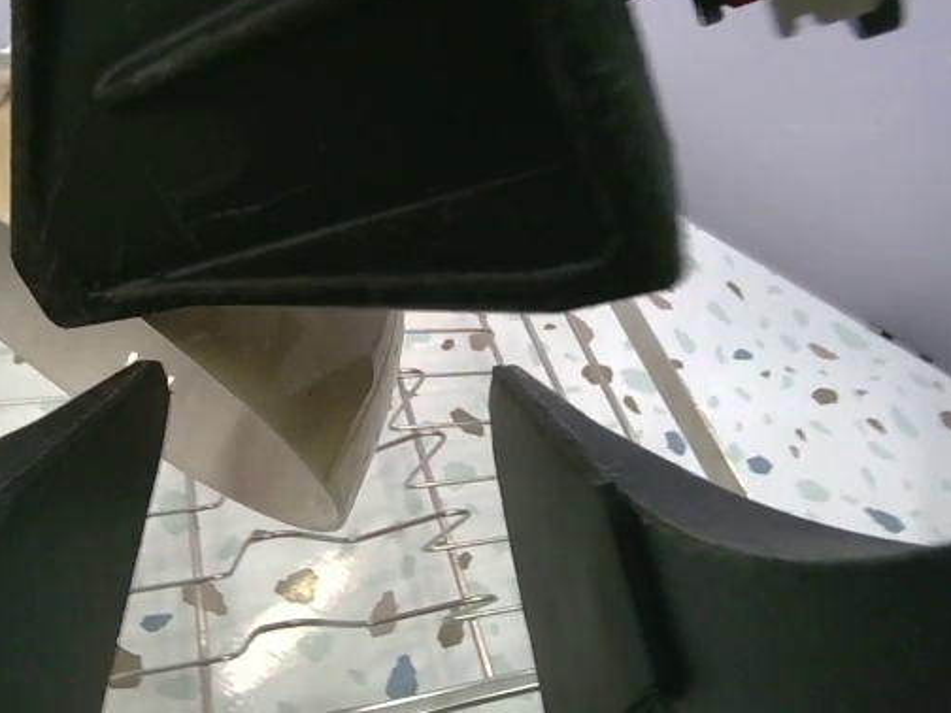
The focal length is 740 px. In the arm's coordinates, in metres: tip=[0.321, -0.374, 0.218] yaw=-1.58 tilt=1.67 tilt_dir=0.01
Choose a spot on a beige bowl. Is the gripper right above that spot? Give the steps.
Beige bowl: pixel (265, 412)
Going straight down, the gripper lands at: (250, 709)
Error right in the picture ≈ -0.013 m, ignoring height (the point only appears right of the landing spot because of the viewpoint)
Error up in the picture ≈ -0.024 m, ignoring height (the point only appears above the landing spot because of the viewpoint)
Picture right, in the arm's axes = (cos(yaw), sin(yaw)) = (cos(-1.58), sin(-1.58)) = (-0.009, -1.000)
Picture up, in the arm's axes = (-sin(yaw), cos(yaw)) = (1.000, -0.009)
Move = error right × picture right + error up × picture up = -0.013 × (-0.009, -1.000) + (-0.024) × (1.000, -0.009) = (-0.024, 0.013) m
Goal = tip + move = (0.321, -0.374) + (-0.024, 0.013) = (0.297, -0.361) m
Distance to move = √((-0.024)² + 0.013²) = 0.027 m
Lined up (within 0.02 m)? 0.027 ≥ 0.02, so no
